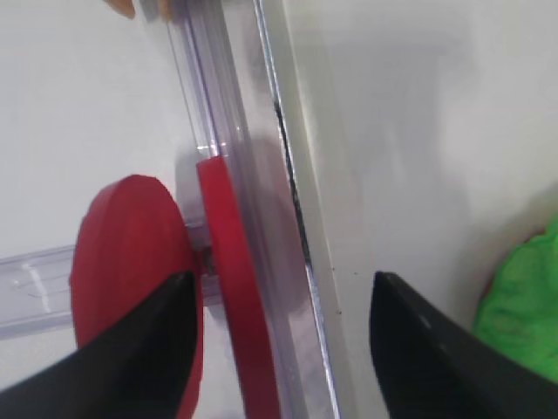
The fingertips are 2.4 inches off the table.
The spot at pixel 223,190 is 2.5 inches above the table.
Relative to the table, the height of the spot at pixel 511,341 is 0.8 inches.
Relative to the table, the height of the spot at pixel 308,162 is 0.0 inches.
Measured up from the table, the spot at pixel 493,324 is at 0.8 inches.
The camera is 6.9 inches above the table.
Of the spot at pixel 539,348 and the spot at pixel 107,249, the spot at pixel 107,249 is higher.
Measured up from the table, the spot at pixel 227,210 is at 2.7 inches.
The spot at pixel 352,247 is 0.0 inches above the table.
